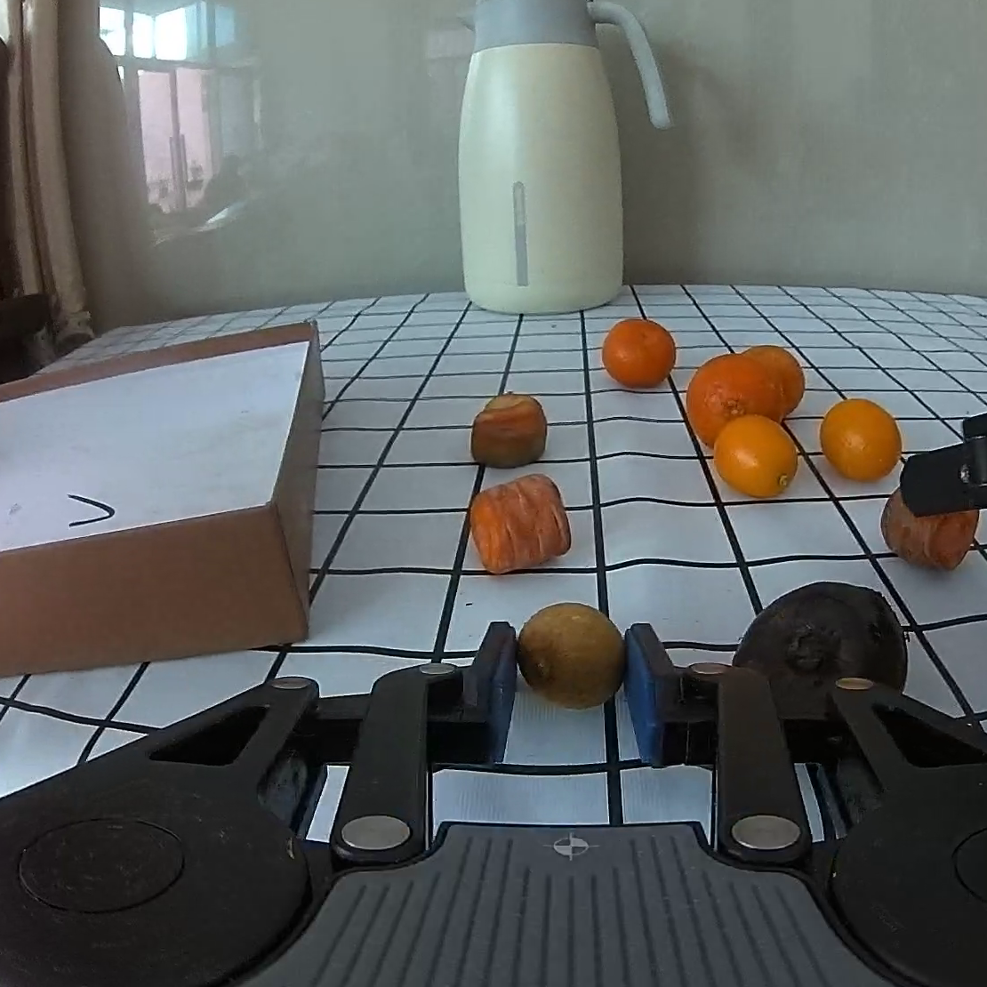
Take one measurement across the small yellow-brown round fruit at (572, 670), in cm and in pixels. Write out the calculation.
Physical size ≈ 2.4 cm
Opposite edges: (572, 602), (572, 709)
Size in pixels = 709 − 602 = 107 px
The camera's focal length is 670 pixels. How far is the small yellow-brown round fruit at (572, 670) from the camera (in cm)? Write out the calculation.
Depth = focal length × physical size ÷ size in pixels = 670 × 2.4 ÷ 107 = 15.0 cm
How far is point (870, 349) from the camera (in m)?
0.425
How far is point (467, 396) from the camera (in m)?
0.357
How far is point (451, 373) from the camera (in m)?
0.394
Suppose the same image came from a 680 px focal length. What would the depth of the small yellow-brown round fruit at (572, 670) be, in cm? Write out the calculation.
Depth = focal length × physical size ÷ size in pixels = 680 × 2.4 ÷ 107 = 15.3 cm
